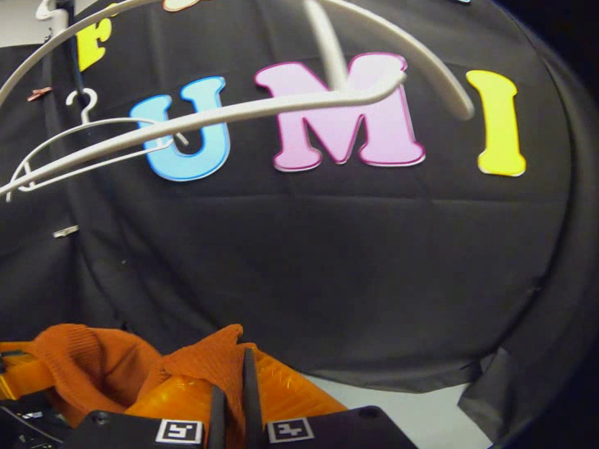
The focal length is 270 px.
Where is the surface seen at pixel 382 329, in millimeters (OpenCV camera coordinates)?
(276, 356, 730)

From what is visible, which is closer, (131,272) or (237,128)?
(237,128)

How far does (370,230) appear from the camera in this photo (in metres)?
0.621

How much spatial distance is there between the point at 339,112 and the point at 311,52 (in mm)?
172

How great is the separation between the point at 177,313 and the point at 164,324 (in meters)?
0.165

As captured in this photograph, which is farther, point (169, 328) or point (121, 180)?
point (169, 328)

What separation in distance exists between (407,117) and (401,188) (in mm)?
180

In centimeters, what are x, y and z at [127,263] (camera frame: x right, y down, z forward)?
(-66.3, 17.4, 85.5)

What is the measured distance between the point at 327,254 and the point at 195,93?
58.1 centimetres

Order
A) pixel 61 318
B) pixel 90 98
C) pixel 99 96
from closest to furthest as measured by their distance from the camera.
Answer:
pixel 90 98, pixel 99 96, pixel 61 318

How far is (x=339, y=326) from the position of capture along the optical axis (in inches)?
29.84

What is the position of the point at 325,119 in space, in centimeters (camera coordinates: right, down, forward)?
(7.0, -26.1, 54.2)

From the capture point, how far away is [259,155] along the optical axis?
23.85 inches

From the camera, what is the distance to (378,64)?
0.459m

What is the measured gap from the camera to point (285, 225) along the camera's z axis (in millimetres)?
662

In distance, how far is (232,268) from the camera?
2.466 feet

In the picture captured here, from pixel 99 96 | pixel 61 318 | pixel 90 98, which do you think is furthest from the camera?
pixel 61 318

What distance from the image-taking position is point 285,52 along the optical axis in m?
0.488

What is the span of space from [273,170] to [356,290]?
0.419m

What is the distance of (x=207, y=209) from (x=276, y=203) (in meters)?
0.201

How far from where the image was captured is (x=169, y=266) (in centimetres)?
81.0

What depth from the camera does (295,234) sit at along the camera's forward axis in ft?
2.188

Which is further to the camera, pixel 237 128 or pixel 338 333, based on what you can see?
pixel 338 333
